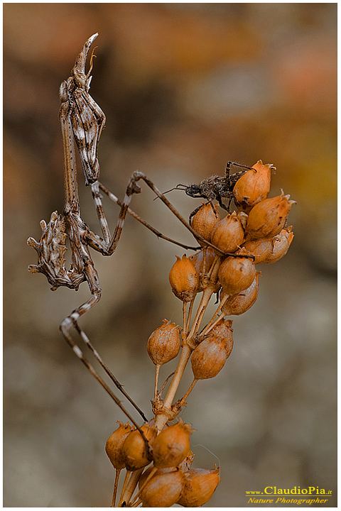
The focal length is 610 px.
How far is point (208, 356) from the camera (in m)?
0.078
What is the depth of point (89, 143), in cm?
10.2
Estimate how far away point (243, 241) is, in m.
0.082
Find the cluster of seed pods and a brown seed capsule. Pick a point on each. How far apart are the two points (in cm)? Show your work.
Cluster of seed pods: at (199, 342), depth: about 8.1 cm
Brown seed capsule: at (253, 186), depth: about 8.1 cm
Gap in the image plane: about 2.2 cm
Depth gap = 8.1 - 8.1 = 0.0 cm
Total distance = sqrt(gap in the image plane^2 + depth gap^2) = sqrt(2.2^2 + 0.0^2) = 2.2 cm
